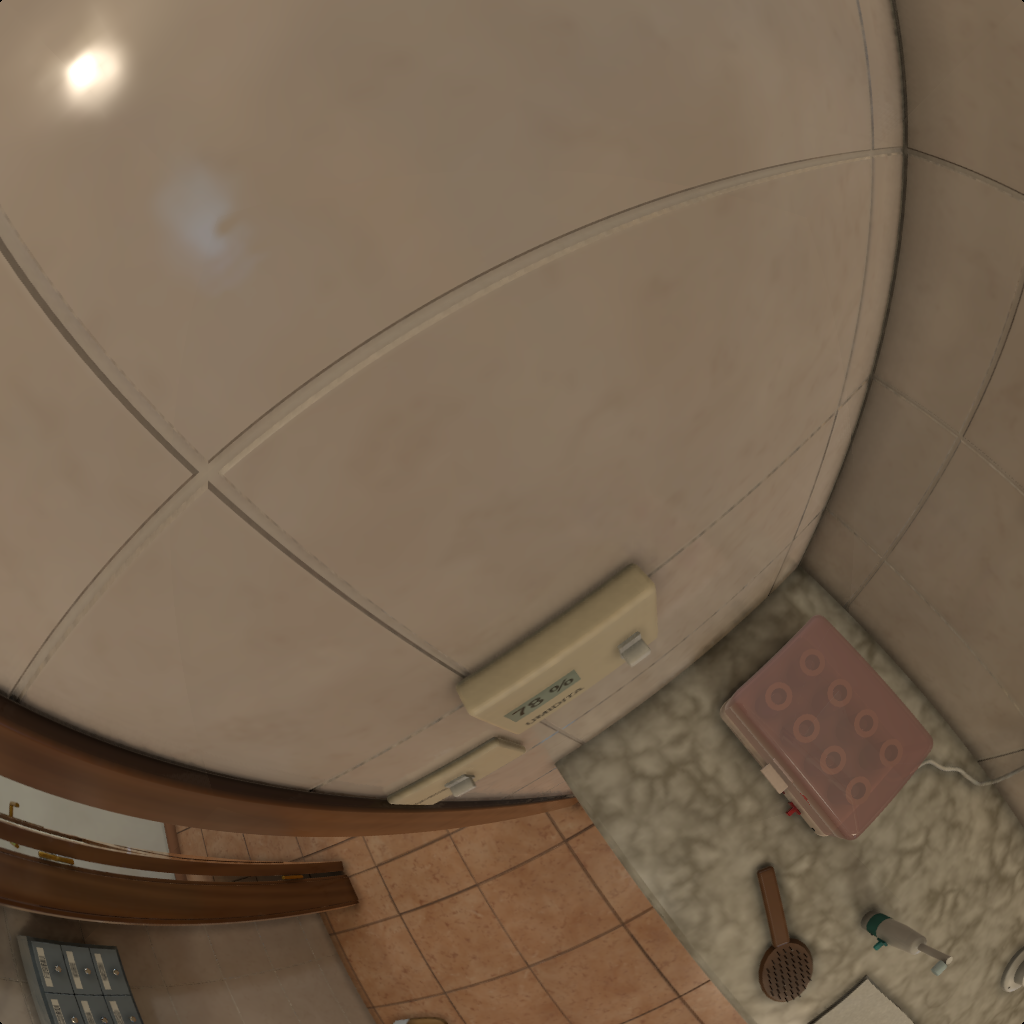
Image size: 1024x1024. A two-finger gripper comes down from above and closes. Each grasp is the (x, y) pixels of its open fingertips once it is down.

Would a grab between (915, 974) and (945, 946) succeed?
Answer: Yes

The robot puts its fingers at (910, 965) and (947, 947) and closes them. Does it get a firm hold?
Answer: Yes

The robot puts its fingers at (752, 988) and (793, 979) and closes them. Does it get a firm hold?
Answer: No

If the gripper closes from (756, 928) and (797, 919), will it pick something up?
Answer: Yes

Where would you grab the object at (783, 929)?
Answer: [[763, 937], [794, 925]]

